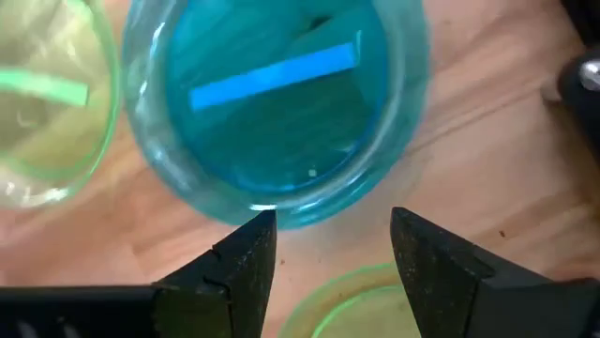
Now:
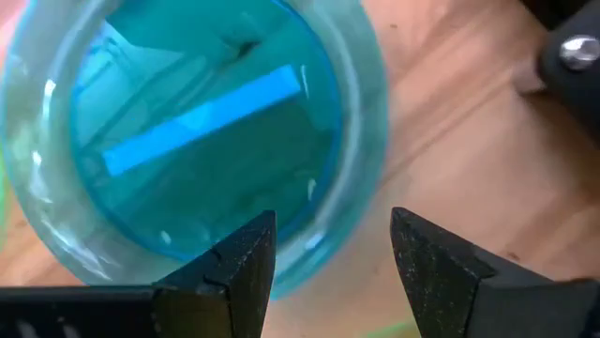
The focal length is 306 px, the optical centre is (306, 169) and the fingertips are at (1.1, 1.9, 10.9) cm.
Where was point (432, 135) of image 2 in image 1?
[457, 124]
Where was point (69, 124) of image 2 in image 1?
[168, 60]
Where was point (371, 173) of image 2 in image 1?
[399, 146]
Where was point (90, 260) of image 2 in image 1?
[172, 170]
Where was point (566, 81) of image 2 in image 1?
[579, 98]
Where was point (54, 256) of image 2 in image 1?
[147, 161]
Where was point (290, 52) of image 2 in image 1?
[353, 31]
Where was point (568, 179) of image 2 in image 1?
[567, 181]
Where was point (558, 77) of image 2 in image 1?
[572, 94]
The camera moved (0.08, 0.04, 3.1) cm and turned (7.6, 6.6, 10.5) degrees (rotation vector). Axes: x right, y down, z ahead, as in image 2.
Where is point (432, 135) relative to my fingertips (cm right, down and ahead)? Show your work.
Same point in image 1: (457, 124)
Lens distortion: small
Corrected for the turn = (457, 124) rotated by (-7.6, -6.6, -10.5) degrees = (407, 144)
Shift in x = 407 - 432 = -25 px
Pixels from centre = 407 - 306 = 101 px
Depth = (focal length * move right - pixels from centre * move ahead) / shift = (306 * 0.08 - 101 * 3.1) / (-25) = (24.48 - 313.1) / (-25) = -288.62 / (-25) = 11.5 cm
Right of the camera = (x - centre x) * depth / focal length = (432 - 306) * 11.5 / 306 = 4.7 cm
Down from the camera = (y - centre y) * depth / focal length = (135 - 169) * 11.5 / 306 = -1.3 cm
From the fingertips = (right, down, depth) - fingertips = (4.7, -1.3, 11.5) - (1.1, 1.9, 10.9) = (3.6, -3.2, 0.6) cm
Is that point where the fingertips would close? no
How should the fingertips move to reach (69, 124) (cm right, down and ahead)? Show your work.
Same point in image 1: (168, 60)
Lens distortion: small
Corrected for the turn = (168, 60) rotated by (-7.6, -6.6, -10.5) degrees = (114, 129)
Shift in x = 114 - 69 = 45 px
Pixels from centre = 114 - 306 = -192 px
Depth = (focal length * move right - pixels from centre * move ahead) / shift = (306 * 0.08 - (-192) * 3.1) / 45 = (24.48 - (-595.2)) / 45 = 619.68 / 45 = 13.8 cm
Right of the camera = (x - centre x) * depth / focal length = (69 - 306) * 13.8 / 306 = -10.7 cm
Down from the camera = (y - centre y) * depth / focal length = (124 - 169) * 13.8 / 306 = -2.0 cm
From the fingertips = (right, down, depth) - fingertips = (-10.7, -2.0, 13.8) - (1.1, 1.9, 10.9) = (-11.8, -3.9, 2.9) cm
Is that point where the fingertips would close? no
